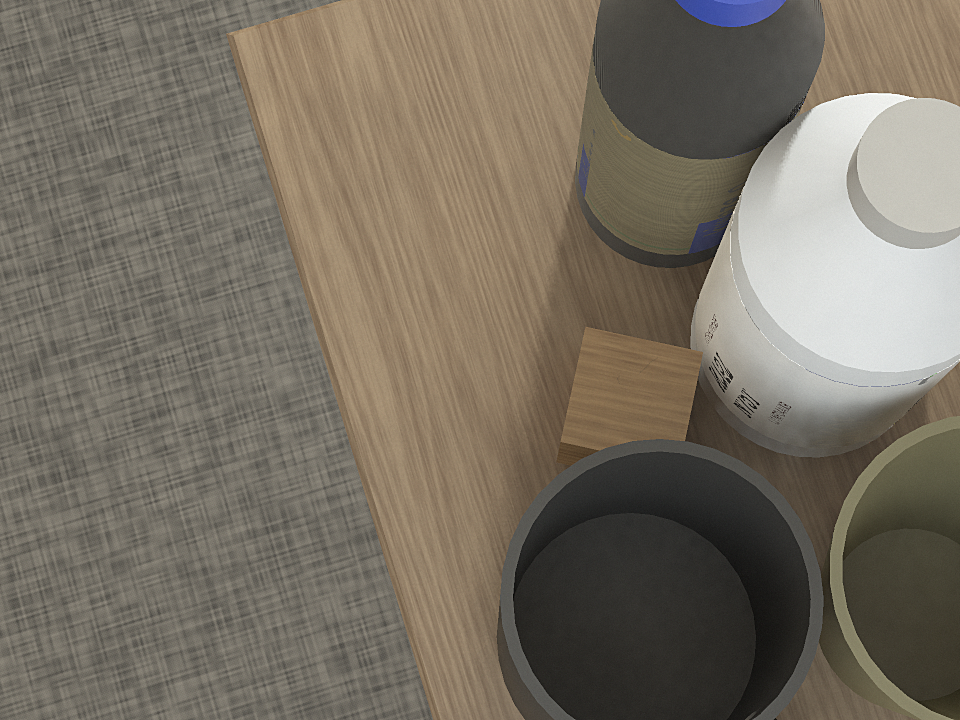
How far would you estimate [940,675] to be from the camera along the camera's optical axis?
58.9 centimetres

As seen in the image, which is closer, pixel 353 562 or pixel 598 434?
pixel 598 434

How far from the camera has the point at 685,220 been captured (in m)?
0.569

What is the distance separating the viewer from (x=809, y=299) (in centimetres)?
48.6

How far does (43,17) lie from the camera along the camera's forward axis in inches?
57.66

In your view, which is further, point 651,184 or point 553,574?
point 553,574

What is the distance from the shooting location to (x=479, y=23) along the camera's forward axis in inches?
24.98

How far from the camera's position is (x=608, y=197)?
579 mm

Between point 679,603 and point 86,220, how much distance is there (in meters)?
0.914

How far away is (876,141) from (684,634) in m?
0.188

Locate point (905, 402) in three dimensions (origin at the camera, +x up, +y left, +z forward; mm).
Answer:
(-11, -109, 541)

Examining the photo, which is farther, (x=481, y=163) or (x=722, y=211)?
(x=481, y=163)

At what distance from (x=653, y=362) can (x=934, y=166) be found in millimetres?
144

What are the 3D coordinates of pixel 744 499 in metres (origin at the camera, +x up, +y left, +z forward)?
(-0.034, -0.065, 0.519)

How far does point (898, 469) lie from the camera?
52.5 cm

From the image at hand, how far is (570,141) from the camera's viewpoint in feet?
2.055

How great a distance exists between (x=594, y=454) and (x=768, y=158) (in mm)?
81

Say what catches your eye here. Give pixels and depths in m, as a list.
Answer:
- cube (627, 393): 0.577 m
